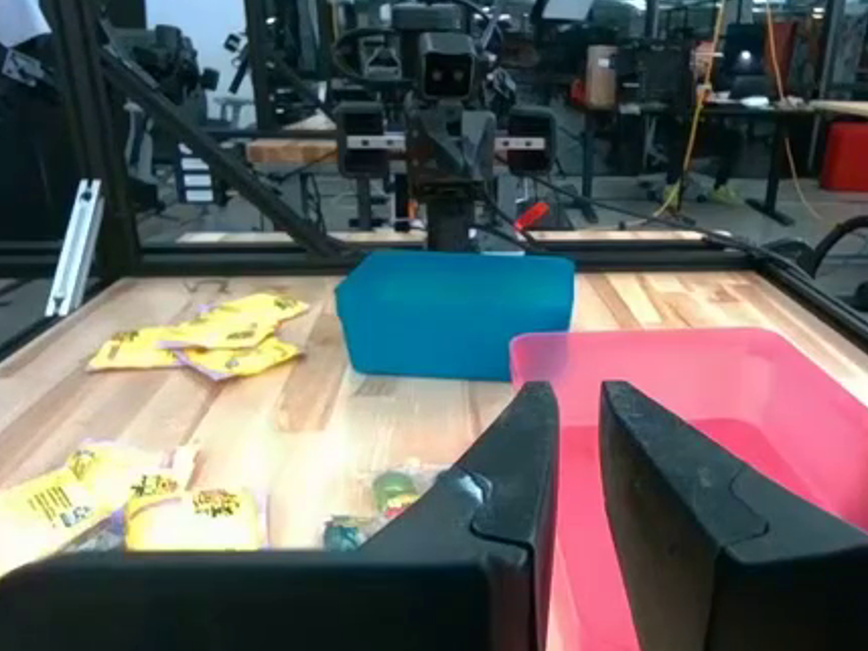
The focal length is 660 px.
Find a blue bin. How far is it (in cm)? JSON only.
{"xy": [437, 309], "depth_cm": 49.6}
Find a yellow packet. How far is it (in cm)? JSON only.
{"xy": [189, 520], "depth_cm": 32.8}
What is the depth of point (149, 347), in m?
0.546
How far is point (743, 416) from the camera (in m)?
0.468
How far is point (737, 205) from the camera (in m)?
4.305
